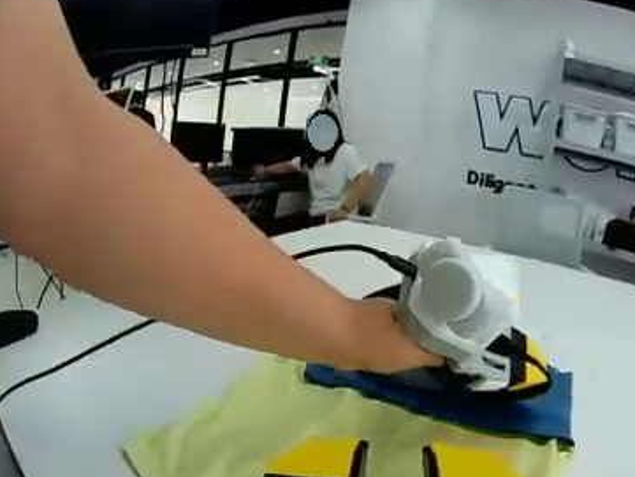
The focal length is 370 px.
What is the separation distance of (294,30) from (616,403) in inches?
167.38

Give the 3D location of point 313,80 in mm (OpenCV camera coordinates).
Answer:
(-87, -1647, 3627)

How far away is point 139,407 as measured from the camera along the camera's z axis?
316mm

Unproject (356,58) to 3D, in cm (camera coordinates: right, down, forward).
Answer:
(25.2, -142.1, 267.9)

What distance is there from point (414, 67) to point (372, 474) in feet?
8.943

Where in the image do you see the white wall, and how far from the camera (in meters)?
(502, 97), 2.353 meters

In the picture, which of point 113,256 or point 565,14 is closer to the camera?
point 113,256

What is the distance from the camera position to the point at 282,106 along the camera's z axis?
3834mm

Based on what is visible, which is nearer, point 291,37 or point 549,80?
point 549,80

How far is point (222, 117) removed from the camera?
433.4 cm

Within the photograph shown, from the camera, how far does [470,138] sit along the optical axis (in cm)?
252.8

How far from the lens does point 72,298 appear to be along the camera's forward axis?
545 mm

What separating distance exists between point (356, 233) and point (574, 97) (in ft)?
6.986

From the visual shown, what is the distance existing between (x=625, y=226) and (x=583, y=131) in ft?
1.987

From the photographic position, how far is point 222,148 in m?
3.099

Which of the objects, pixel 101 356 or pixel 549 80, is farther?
pixel 549 80

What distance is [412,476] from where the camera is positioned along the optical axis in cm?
24.8

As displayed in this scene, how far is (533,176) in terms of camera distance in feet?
7.596
